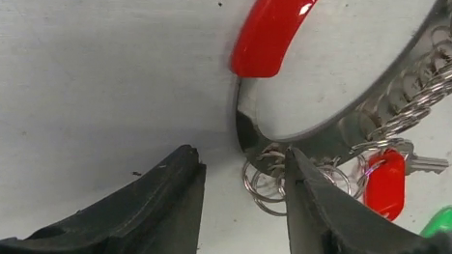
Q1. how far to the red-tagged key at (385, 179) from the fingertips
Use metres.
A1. 0.086

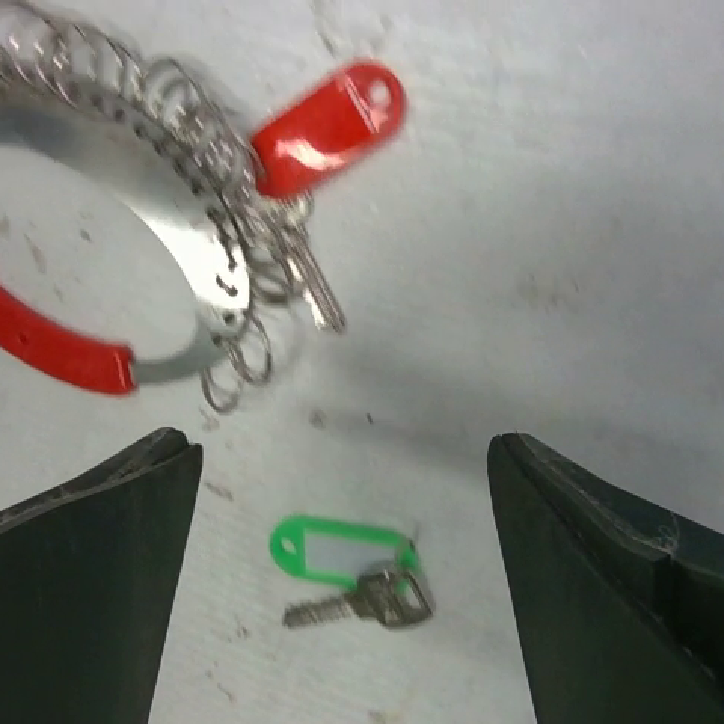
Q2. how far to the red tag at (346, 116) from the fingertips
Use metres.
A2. 0.088

